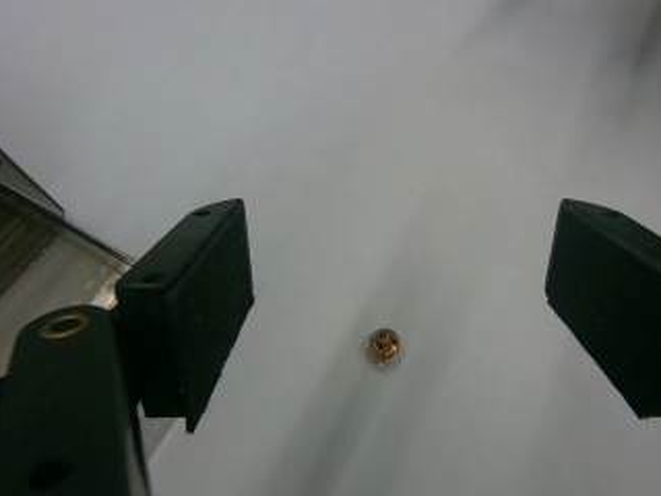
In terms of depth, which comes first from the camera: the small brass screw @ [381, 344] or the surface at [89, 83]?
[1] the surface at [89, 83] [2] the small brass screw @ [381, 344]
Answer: [2] the small brass screw @ [381, 344]
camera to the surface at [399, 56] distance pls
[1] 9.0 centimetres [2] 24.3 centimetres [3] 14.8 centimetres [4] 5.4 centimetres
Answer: [2] 24.3 centimetres
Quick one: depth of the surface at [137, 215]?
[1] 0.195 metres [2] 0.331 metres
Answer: [1] 0.195 metres
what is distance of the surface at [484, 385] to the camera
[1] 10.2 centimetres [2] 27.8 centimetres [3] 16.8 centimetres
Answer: [3] 16.8 centimetres
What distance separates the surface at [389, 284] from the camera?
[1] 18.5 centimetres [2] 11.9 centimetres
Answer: [1] 18.5 centimetres
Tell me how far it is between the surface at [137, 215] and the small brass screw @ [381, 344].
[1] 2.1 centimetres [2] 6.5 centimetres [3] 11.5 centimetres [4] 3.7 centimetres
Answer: [3] 11.5 centimetres
